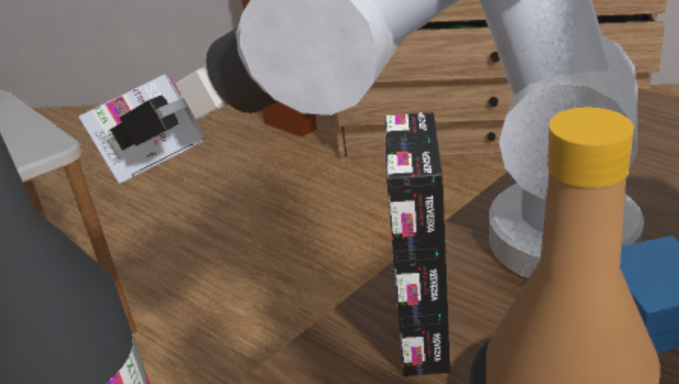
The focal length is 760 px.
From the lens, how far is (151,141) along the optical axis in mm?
778

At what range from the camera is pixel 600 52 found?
1.920ft

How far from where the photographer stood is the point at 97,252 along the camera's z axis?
1613 millimetres

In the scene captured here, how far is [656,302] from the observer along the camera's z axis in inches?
21.65

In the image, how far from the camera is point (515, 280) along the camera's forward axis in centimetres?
66.5

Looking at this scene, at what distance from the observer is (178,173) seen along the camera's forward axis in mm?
2332

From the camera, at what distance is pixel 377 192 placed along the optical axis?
2.129 metres

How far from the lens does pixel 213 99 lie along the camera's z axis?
681 mm

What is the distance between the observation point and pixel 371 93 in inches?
81.22
